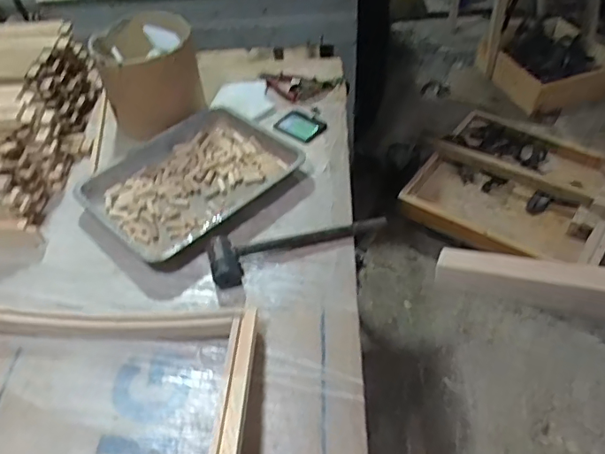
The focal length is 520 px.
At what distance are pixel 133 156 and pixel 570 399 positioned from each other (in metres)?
1.369

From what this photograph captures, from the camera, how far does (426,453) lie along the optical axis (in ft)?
4.694

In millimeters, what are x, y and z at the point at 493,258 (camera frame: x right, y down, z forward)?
(196, 33, 541)

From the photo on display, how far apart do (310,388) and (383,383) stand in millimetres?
888

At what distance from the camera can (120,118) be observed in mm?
1134

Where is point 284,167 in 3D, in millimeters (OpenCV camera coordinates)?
(-38, -120, 1067)

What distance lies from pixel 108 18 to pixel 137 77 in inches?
27.06

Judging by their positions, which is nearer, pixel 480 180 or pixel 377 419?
pixel 377 419

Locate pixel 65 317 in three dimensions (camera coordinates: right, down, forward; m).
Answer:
(-0.391, 0.149, 0.845)

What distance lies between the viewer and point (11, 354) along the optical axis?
81.4cm

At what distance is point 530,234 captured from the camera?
1728mm

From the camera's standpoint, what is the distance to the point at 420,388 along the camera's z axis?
159.4 cm

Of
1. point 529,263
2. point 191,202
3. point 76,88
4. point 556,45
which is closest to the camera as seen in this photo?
point 529,263

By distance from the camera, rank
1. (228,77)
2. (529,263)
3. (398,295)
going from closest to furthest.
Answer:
(529,263)
(228,77)
(398,295)

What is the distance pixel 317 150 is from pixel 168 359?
528mm

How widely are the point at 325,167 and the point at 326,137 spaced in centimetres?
9.9

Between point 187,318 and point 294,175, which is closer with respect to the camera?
point 187,318

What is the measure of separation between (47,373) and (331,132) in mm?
724

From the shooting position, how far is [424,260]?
1.900 metres

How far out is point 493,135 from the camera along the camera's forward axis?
200.9cm

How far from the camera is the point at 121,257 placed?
3.001 ft

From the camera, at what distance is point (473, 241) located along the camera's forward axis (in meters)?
1.753

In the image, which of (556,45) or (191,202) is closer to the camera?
(191,202)
